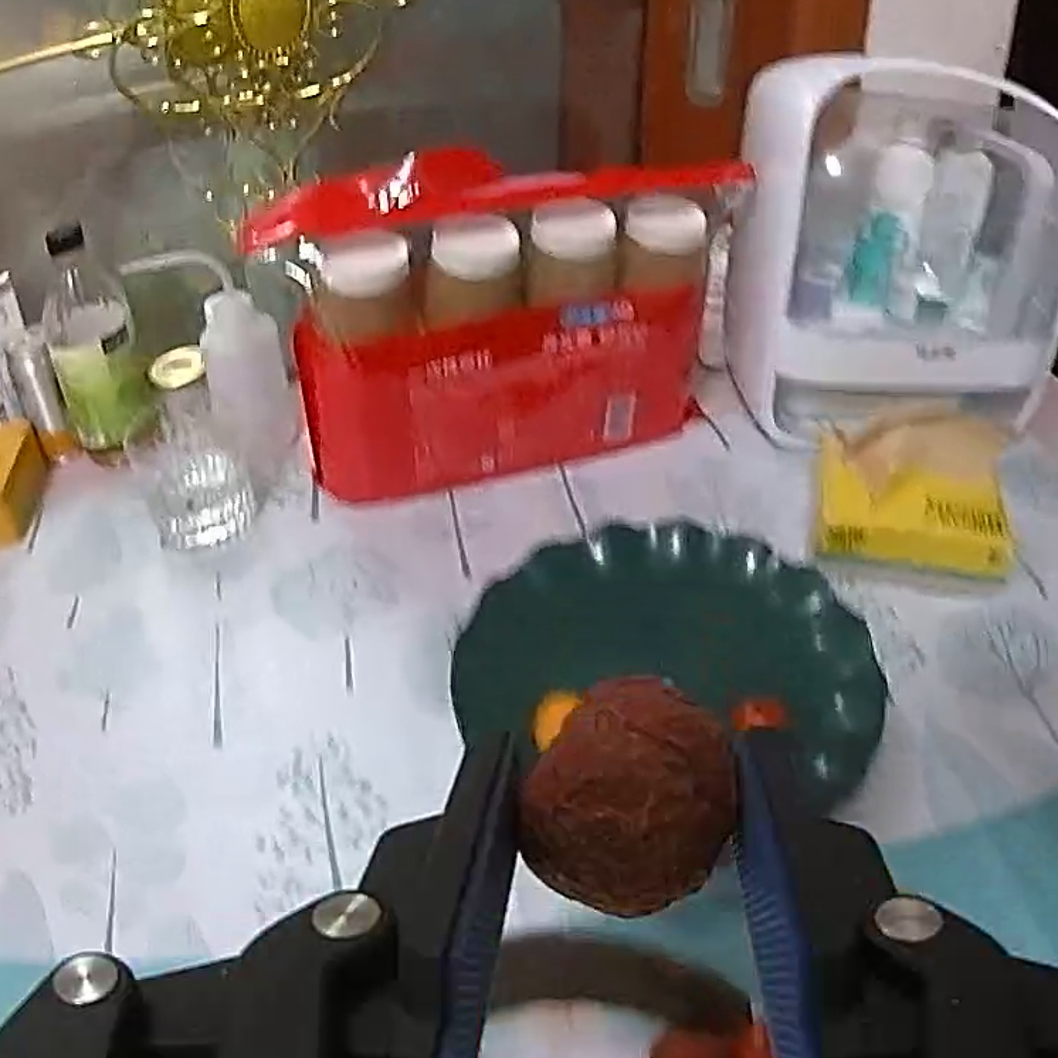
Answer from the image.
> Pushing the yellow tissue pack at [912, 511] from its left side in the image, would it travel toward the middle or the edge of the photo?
the edge
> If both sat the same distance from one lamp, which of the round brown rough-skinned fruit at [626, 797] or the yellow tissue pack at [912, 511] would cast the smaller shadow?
the round brown rough-skinned fruit
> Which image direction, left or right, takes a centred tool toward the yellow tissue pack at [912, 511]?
right
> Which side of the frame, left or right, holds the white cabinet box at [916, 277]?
right
